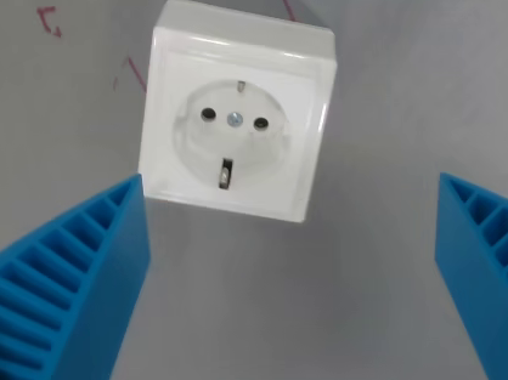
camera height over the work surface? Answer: 28.1 cm
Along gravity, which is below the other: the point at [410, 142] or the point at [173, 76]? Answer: the point at [410, 142]
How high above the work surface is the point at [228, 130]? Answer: 3.3 cm
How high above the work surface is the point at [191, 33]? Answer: 4.8 cm
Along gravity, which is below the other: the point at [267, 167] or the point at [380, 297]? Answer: the point at [380, 297]
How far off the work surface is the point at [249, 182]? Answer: 4.6 cm
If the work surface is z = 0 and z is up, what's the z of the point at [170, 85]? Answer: 5.0 cm
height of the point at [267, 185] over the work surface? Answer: 4.9 cm
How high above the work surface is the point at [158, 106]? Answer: 5.0 cm
